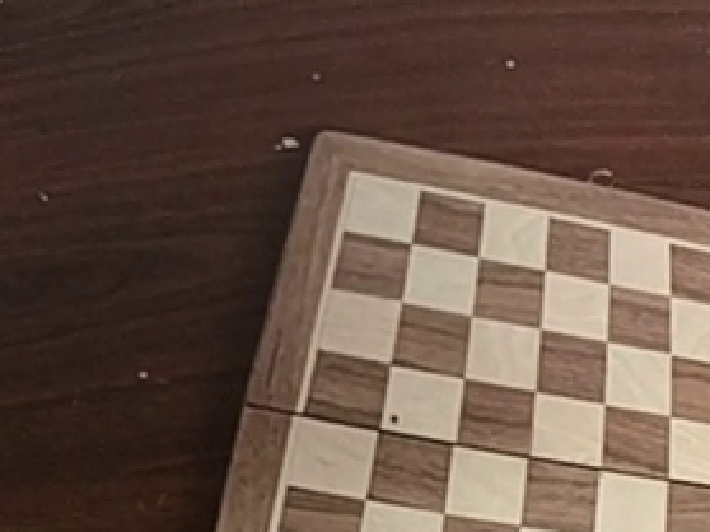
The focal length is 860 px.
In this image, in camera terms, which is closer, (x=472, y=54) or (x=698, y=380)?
(x=698, y=380)

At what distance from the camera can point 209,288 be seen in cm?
39.0

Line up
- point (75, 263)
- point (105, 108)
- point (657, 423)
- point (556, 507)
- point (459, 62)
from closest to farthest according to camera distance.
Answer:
point (556, 507) < point (657, 423) < point (75, 263) < point (105, 108) < point (459, 62)

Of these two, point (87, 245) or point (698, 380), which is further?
point (87, 245)

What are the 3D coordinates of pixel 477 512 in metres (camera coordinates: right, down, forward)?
(0.047, 0.095, 0.320)

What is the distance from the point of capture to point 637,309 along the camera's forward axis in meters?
0.373

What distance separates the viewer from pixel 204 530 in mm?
334

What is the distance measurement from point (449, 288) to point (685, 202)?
0.521 feet

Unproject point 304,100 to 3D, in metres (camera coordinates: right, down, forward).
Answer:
(-0.027, -0.088, 0.450)

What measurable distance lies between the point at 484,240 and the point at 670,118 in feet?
0.543

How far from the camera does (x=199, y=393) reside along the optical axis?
36.4 centimetres

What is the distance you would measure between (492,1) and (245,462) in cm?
32.2

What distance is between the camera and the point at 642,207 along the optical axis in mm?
402

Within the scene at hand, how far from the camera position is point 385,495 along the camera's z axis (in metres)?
0.322

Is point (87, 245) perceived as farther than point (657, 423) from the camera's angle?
Yes

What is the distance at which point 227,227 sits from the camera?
40.7 centimetres

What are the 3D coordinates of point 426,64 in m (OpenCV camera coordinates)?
(0.040, -0.113, 0.470)

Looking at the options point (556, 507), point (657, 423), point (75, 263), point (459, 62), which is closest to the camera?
point (556, 507)

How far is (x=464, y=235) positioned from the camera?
384 millimetres

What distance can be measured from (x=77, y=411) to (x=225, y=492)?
0.274ft

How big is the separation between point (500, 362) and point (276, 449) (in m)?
0.100

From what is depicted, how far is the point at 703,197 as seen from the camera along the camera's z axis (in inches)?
17.30

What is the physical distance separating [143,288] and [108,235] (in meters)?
0.035
